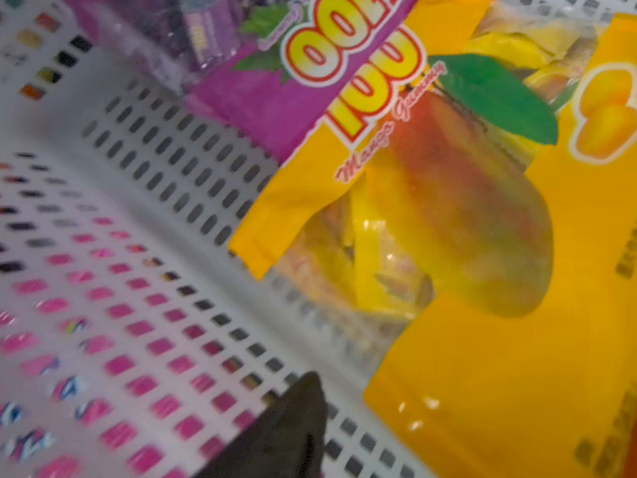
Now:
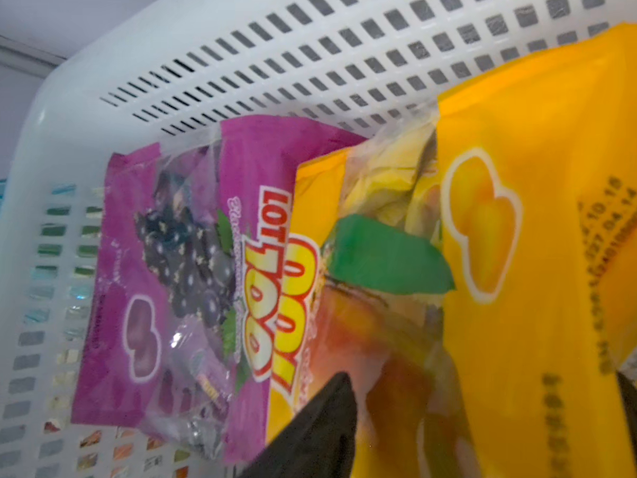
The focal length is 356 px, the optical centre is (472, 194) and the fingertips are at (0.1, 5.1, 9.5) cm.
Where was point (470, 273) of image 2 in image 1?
[576, 141]
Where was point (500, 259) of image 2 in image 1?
[610, 144]
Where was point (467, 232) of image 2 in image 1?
[588, 116]
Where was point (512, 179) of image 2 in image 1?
out of view
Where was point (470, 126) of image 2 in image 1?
[634, 48]
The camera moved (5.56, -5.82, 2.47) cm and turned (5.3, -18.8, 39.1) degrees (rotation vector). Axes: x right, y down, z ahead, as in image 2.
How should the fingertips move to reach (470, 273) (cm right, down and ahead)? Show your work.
In image 1: (576, 141)
Lens distortion: small
Corrected for the turn = (576, 141) rotated by (-5.3, 18.8, -39.1) degrees = (651, 66)
Shift in y = 66 - 273 = -207 px
Pixels from centre = 66 - 194 = -128 px
Depth = (focal length · move down - pixels from centre · move ahead) / shift = (356 · (-5.82) - (-128) · 2.47) / (-207) = (-2071.92 - (-316.16)) / (-207) = -1755.76 / (-207) = 8.5 cm
Right of the camera = (x - centre x) · depth / focal length = (470 - 472) · 8.5 / 356 = 0.0 cm
Down from the camera = (y - centre y) · depth / focal length = (273 - 194) · 8.5 / 356 = 1.9 cm
From the fingertips = (right, down, depth) - fingertips = (0.0, 1.9, 8.5) - (0.1, 5.1, 9.5) = (-0.1, -3.2, -1.0) cm
If I closed now, would that point be between the fingertips? no
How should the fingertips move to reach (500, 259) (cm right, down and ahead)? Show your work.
In image 1: (610, 144)
Lens distortion: small
Corrected for the turn = (610, 144) rotated by (-5.3, 18.8, -39.1) degrees = (687, 39)
Shift in y = 39 - 259 = -220 px
Pixels from centre = 39 - 194 = -155 px
Depth = (focal length · move down - pixels from centre · move ahead) / shift = (356 · (-5.82) - (-155) · 2.47) / (-220) = (-2071.92 - (-382.85)) / (-220) = -1689.07 / (-220) = 7.7 cm
Right of the camera = (x - centre x) · depth / focal length = (500 - 472) · 7.7 / 356 = 0.6 cm
Down from the camera = (y - centre y) · depth / focal length = (259 - 194) · 7.7 / 356 = 1.4 cm
From the fingertips = (right, down, depth) - fingertips = (0.6, 1.4, 7.7) - (0.1, 5.1, 9.5) = (0.5, -3.7, -1.8) cm
If I closed now, would that point be between the fingertips? no
